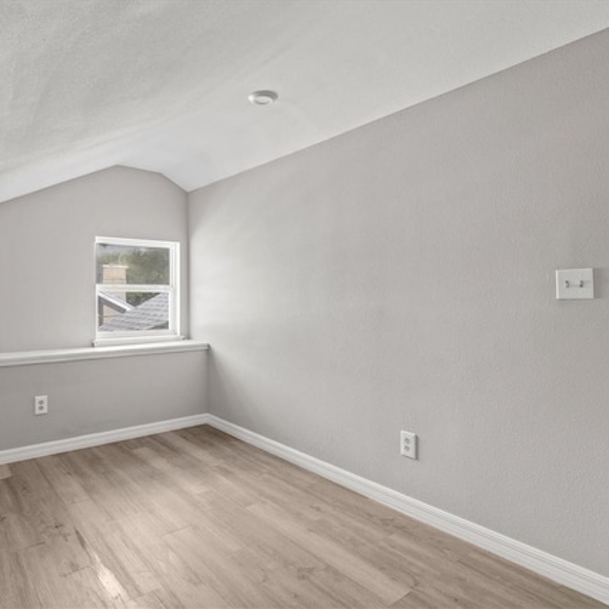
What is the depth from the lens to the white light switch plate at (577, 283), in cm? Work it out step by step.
Opposite edges: (555, 283), (594, 283)
True size parallel to the image plane ≈ 15.3 cm
Size in the image = 594 − 555 = 39 px
Focal length ≈ 460 px
Distance from the camera = focal length × true size ÷ size in the image = 460 × 15.3 ÷ 39 = 180.5 cm
